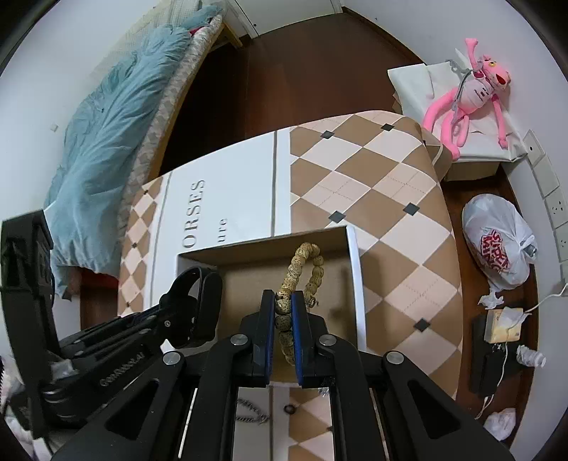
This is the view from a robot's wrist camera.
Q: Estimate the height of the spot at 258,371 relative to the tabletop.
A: about 0.161m
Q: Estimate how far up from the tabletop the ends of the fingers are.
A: about 0.100m
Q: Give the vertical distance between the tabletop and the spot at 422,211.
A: about 0.000m
